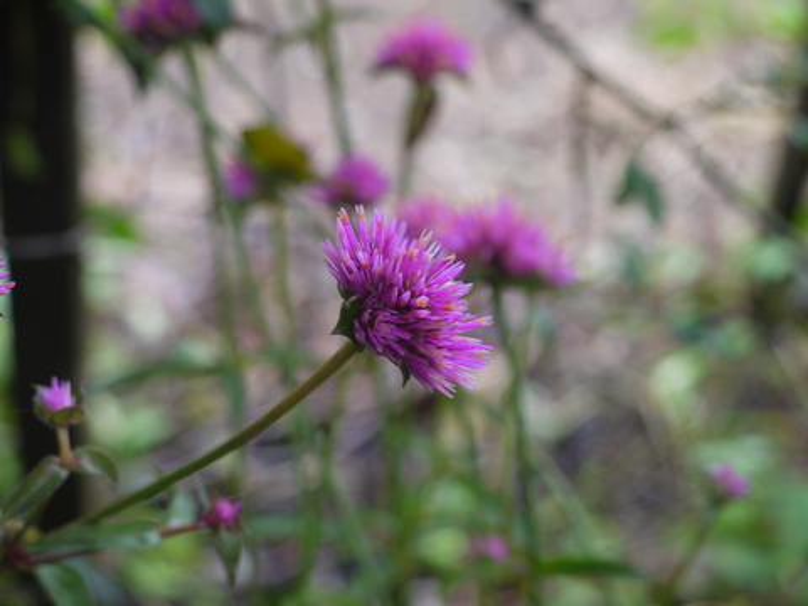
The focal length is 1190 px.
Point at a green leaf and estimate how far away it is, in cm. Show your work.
Position in the image: (101, 537)
Endpoints: (29, 547), (159, 532)
Apparent span = sqrt((159 - 29)^2 + (547 - 532)^2) = 131 px
True span: about 1.7 cm
Distance = focal length * true span / apparent span = 1190 * 1.7 / 131 = 15.4 cm
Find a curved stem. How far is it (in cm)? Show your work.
Position in the image: (234, 440)
Endpoints: (76, 520), (356, 352)
Apparent span = sqrt((356 - 76)^2 + (520 - 352)^2) = 327 px
True span: about 3.9 cm
Distance = focal length * true span / apparent span = 1190 * 3.9 / 327 = 14.2 cm
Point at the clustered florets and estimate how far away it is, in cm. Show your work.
Position in the image: (406, 302)
Endpoints: (339, 214), (472, 386)
Apparent span = sqrt((472 - 339)^2 + (386 - 214)^2) = 217 px
True span: about 2.7 cm
Distance = focal length * true span / apparent span = 1190 * 2.7 / 217 = 14.8 cm
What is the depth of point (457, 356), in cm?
15.1
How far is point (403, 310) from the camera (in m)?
0.149
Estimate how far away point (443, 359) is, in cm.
14.9
